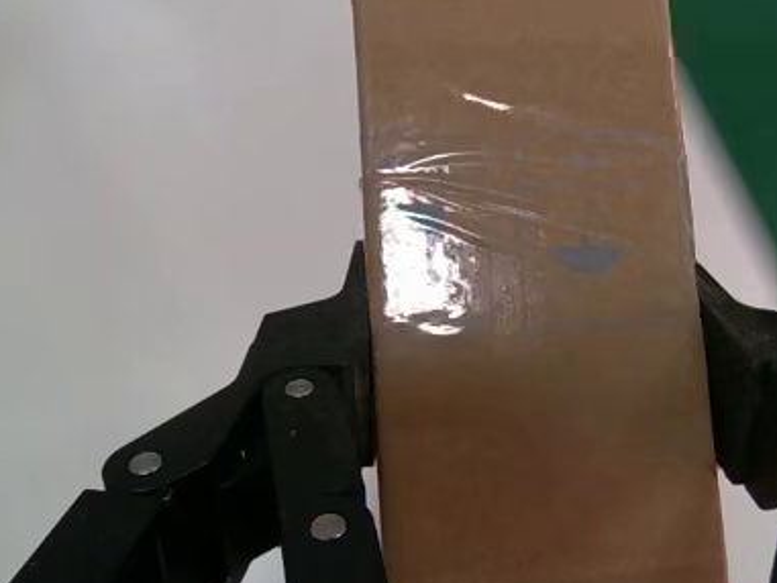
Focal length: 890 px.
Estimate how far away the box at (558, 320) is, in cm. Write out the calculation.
True size ≈ 5.2 cm
Edge pixels: (374, 333), (696, 312)
Size in pixels = √((696 − 374)² + (333 − 312)²) = 323 px
Depth = focal length × true size / size in pixels = 890 × 5.2 / 323 = 14.3 cm
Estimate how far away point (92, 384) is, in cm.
50.0
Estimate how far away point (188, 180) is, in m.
0.547
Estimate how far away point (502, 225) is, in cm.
14.3
